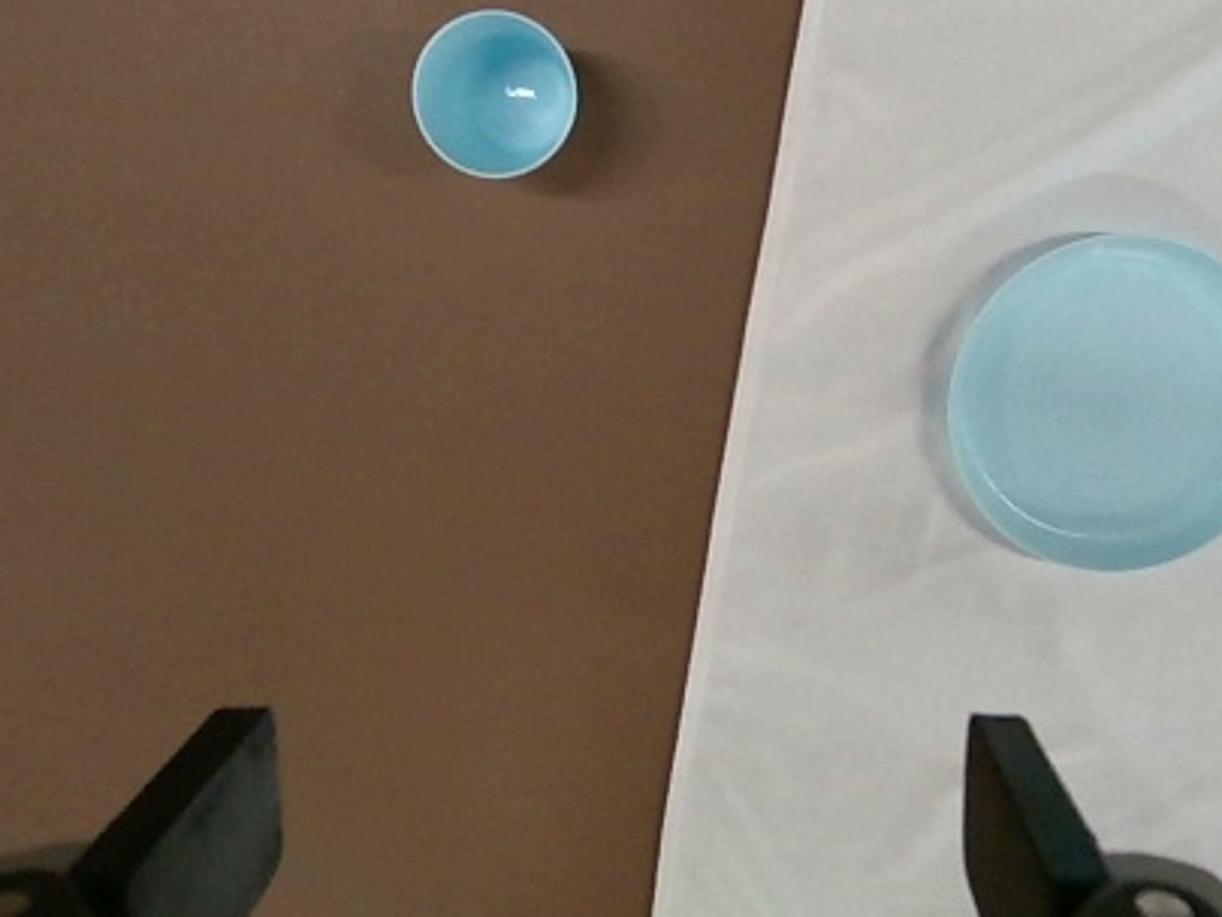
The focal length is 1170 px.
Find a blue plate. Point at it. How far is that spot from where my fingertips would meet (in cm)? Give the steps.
Where the fingertips would meet: pixel (621, 780), depth ≈ 16.4 cm
Blue plate: pixel (1117, 402), depth ≈ 63.0 cm
Ahead = object depth - fingertip depth = 63.0 - 16.4 = 46.6 cm
Right of the fingertips ≈ 23.9 cm
Down from the fingertips ≈ -2.8 cm
Distance = √(ahead² + right² + down²) = √(46.6² + 23.9² + (-2.8)²) = 52.4 cm
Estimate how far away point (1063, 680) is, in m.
0.66
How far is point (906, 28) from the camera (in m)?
0.61
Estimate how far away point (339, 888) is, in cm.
67.6
